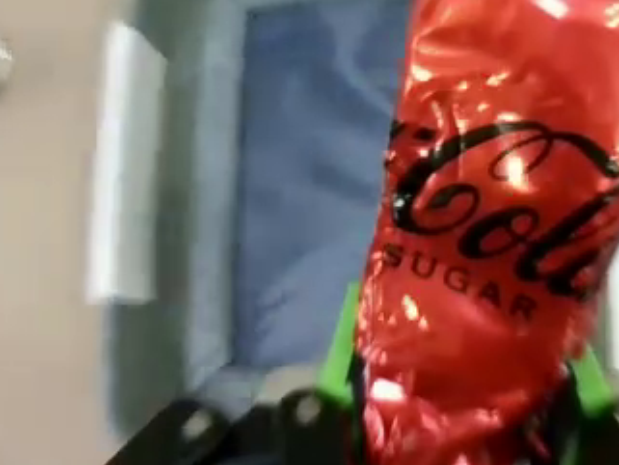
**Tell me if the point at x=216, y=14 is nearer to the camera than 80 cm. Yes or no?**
Yes

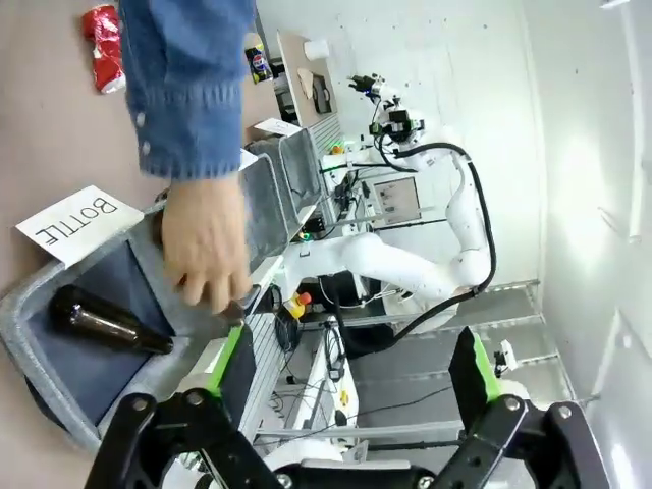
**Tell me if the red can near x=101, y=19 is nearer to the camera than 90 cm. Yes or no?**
Yes

